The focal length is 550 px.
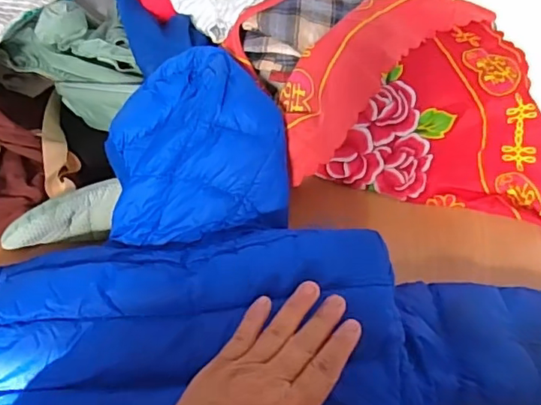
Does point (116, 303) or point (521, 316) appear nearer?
point (116, 303)

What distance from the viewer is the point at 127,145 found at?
0.528m

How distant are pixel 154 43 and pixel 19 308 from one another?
1.049 ft

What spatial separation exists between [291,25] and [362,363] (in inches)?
13.98

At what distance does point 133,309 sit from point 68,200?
120 millimetres

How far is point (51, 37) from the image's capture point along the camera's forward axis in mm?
577

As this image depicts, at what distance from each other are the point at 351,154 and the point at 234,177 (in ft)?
0.497

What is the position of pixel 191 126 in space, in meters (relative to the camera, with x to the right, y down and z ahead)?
(-0.073, -0.071, 0.501)

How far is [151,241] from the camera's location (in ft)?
1.646

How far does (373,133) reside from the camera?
0.583m

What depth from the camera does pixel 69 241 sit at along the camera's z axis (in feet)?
1.753

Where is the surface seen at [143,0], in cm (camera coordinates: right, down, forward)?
(-15.9, -25.4, 65.9)

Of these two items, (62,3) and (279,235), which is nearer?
(279,235)

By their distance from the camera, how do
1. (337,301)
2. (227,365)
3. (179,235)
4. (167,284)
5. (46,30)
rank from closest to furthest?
(227,365) → (337,301) → (167,284) → (179,235) → (46,30)

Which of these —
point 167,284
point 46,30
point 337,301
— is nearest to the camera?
point 337,301

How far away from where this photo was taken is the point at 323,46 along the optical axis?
565 mm

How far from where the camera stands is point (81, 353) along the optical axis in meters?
0.432

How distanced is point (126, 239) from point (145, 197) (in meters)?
0.042

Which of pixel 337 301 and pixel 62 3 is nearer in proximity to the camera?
pixel 337 301

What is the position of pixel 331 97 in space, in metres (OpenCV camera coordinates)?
(0.060, -0.105, 0.545)

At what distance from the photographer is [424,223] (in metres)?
0.600

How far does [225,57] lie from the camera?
0.543 m

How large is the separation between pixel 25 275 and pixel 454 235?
1.370ft
